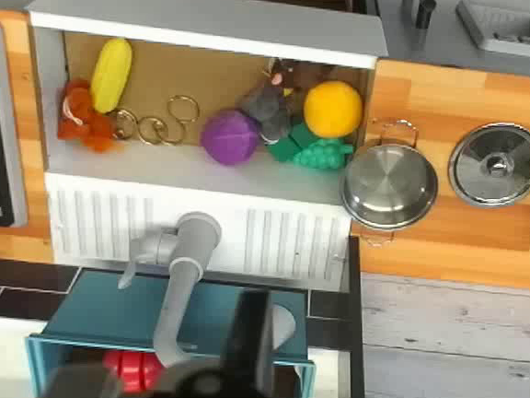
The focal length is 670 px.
Input: After mirroring the image top-to-bottom, which would appear higher, the yellow corn or the lid?
A) the yellow corn
B) the lid
Output: B
Input: In standard image coordinates, where y grows downward, which of the yellow corn or the lid has the smaller y value?
A) the yellow corn
B) the lid
Output: A
Input: If the photo is rotated 180 degrees, on which side of the lid does the yellow corn appear, left or right?
A) right
B) left
Output: A
Input: Suppose a tracker confused the two and placed the lid at the yellow corn's location. In the image, is its error toward the left or right?
A) right
B) left
Output: B
